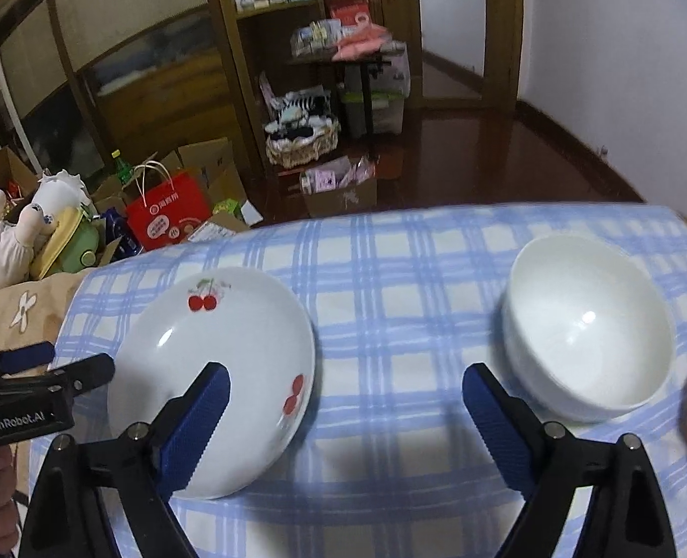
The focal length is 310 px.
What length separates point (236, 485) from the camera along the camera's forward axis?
0.478 ft

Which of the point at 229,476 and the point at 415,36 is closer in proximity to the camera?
the point at 229,476

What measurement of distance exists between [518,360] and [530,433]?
10.0 centimetres

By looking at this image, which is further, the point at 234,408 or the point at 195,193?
the point at 195,193

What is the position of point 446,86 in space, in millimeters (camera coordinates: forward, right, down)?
(1535, 616, -1160)

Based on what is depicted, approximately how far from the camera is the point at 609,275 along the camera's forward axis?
0.549 feet

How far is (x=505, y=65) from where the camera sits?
52.93 inches

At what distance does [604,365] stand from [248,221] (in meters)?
1.038

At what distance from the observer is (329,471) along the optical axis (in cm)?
15.9

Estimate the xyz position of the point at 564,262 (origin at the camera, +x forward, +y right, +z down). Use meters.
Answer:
(0.181, 0.158, -0.012)

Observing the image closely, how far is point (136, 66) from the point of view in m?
0.810

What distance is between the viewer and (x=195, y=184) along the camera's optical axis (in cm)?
77.1

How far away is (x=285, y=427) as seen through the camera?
0.565ft

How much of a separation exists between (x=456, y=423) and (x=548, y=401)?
0.058 m

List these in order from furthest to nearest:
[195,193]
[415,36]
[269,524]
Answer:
1. [415,36]
2. [195,193]
3. [269,524]

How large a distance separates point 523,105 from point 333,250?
2.002 metres

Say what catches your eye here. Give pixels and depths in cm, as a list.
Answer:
- plain white bowl (589, 329): 17.6 cm

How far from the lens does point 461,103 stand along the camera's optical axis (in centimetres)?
157.0
